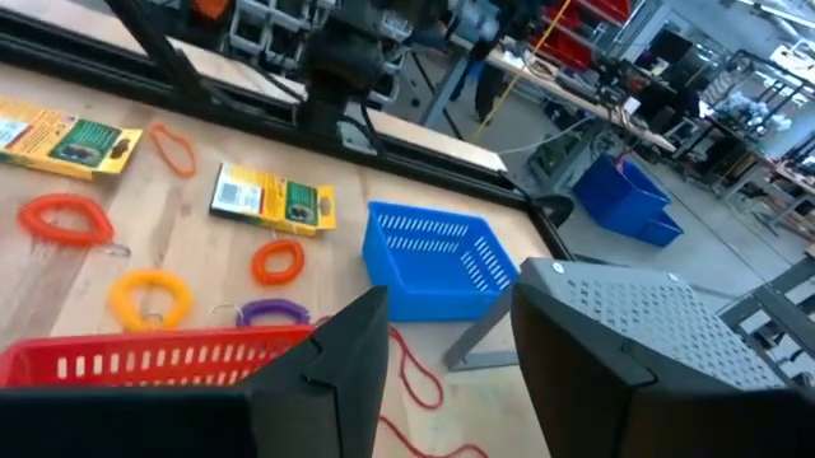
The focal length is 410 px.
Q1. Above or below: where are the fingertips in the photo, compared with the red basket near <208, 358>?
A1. above

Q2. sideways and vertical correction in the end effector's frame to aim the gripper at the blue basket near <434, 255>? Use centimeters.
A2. right by 1.8 cm, down by 13.9 cm

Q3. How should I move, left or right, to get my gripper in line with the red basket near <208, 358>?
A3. left

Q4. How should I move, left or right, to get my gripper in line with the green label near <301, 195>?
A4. left

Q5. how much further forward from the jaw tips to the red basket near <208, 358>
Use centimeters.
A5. 10.5 cm

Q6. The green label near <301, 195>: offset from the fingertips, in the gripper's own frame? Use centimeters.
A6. left by 12.6 cm, down by 6.3 cm, forward by 32.6 cm

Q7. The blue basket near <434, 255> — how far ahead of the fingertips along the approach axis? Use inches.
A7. 13.5 in

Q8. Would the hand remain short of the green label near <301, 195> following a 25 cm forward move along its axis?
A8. yes

